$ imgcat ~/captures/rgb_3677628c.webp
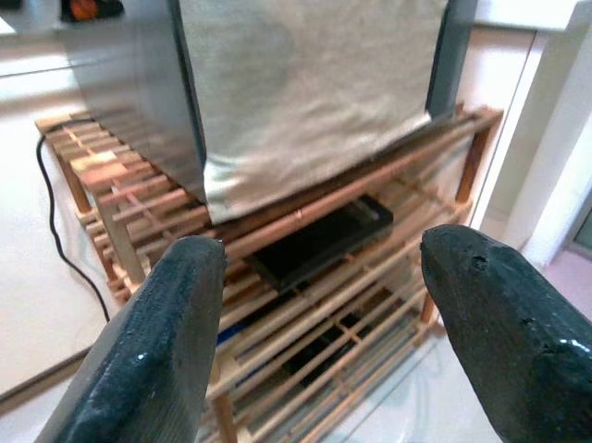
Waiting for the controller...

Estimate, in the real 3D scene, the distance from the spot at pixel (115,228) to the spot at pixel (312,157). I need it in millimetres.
301 mm
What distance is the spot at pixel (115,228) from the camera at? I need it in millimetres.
505 mm
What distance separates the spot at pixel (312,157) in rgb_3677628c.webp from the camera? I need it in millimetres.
380 mm
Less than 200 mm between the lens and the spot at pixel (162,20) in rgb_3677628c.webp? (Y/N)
N
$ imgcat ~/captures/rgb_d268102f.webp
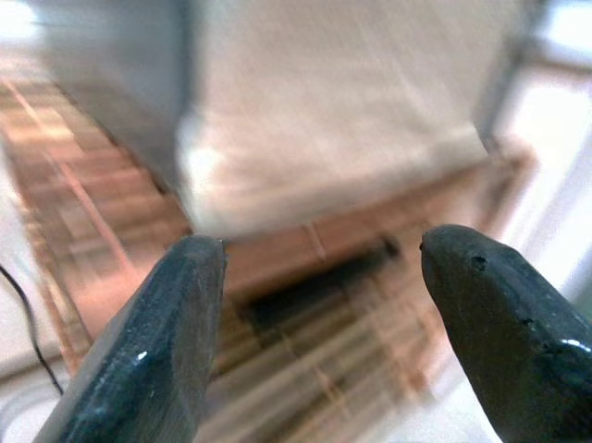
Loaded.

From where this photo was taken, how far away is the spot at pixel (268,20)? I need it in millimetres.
181 mm
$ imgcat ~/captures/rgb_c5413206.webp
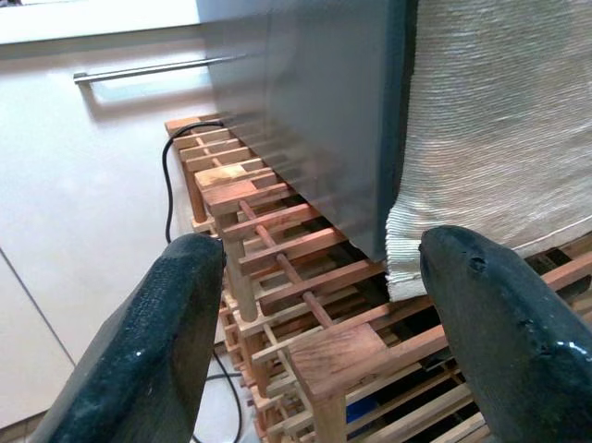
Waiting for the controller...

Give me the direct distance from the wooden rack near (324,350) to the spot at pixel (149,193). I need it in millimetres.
500 mm
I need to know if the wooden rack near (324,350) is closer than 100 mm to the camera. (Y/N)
N
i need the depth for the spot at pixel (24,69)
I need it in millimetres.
478 mm
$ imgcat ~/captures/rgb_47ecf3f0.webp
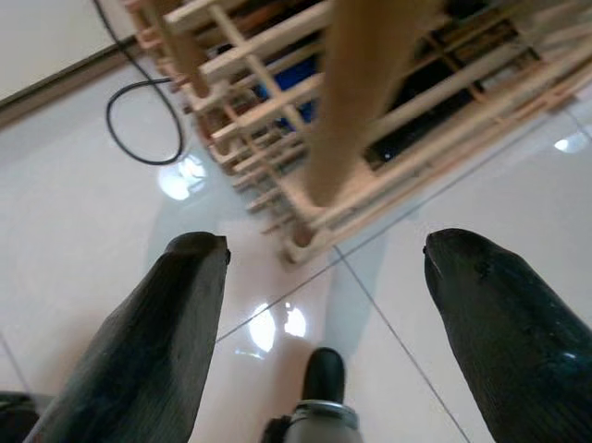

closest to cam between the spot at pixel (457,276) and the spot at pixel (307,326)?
The spot at pixel (457,276)
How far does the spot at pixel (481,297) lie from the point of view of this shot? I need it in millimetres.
73 mm
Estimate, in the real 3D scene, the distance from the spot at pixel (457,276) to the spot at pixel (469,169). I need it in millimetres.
738 mm
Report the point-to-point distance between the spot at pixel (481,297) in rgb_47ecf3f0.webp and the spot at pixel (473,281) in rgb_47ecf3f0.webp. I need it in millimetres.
4 mm
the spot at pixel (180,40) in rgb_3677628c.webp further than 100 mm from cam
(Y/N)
Y
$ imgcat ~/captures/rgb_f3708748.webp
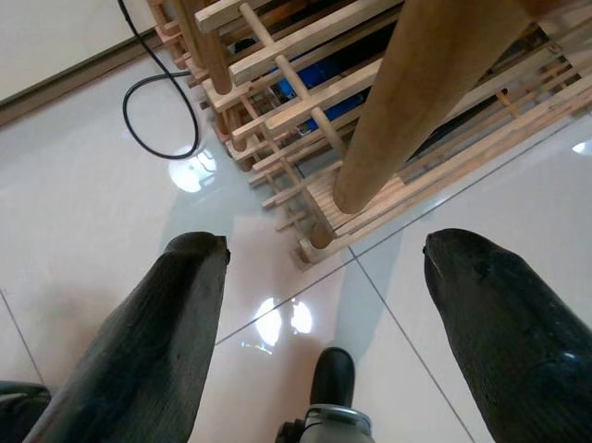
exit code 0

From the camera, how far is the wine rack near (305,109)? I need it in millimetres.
222 mm
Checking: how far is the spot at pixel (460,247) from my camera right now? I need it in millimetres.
84 mm
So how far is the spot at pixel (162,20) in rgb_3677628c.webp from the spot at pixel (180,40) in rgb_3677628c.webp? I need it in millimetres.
26 mm
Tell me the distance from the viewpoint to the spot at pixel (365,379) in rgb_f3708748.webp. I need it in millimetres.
653 mm
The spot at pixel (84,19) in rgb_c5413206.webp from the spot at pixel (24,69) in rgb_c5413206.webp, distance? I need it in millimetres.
103 mm
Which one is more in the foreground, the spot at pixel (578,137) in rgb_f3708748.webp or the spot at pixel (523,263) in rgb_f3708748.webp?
The spot at pixel (523,263) in rgb_f3708748.webp
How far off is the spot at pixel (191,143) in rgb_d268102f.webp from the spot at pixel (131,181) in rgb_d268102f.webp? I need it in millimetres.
111 mm
